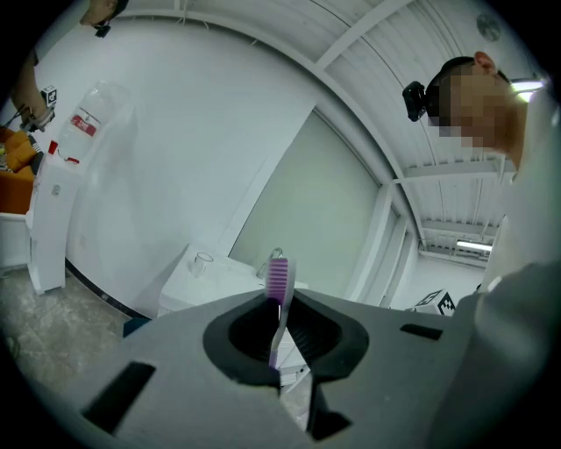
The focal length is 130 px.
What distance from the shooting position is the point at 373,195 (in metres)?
1.718

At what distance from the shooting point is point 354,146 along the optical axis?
142.4 cm

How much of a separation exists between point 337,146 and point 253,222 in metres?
1.309

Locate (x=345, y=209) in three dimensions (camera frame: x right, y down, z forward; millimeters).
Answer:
(770, -170, 1457)

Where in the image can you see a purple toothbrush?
(278, 280)

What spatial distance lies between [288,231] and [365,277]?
127.0 centimetres

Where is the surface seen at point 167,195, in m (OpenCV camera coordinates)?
(-0.676, -0.172, 0.649)

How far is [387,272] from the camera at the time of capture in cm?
188.8

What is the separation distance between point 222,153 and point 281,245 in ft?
2.781

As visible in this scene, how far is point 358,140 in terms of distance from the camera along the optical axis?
4.357 feet

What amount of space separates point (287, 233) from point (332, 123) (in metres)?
1.395

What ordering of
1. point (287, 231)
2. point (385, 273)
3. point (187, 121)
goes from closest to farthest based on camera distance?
1. point (187, 121)
2. point (287, 231)
3. point (385, 273)

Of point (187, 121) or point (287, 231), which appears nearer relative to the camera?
point (187, 121)

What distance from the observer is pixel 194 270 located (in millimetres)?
493

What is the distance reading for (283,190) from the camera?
3.676 ft

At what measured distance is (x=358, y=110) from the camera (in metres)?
1.049

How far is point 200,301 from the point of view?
35.6 cm
